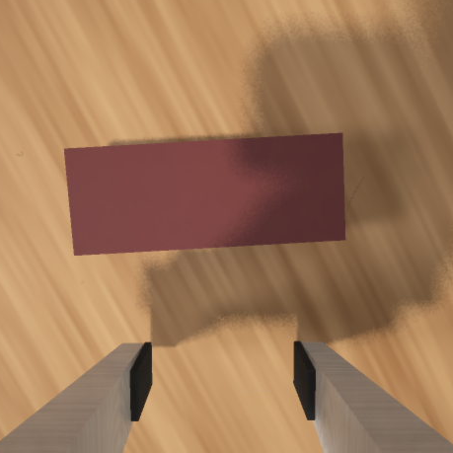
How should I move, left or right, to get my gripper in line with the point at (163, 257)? Left.
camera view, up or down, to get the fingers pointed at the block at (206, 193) Up.
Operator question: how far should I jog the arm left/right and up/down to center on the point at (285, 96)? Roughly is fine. 2cm right, 9cm up.
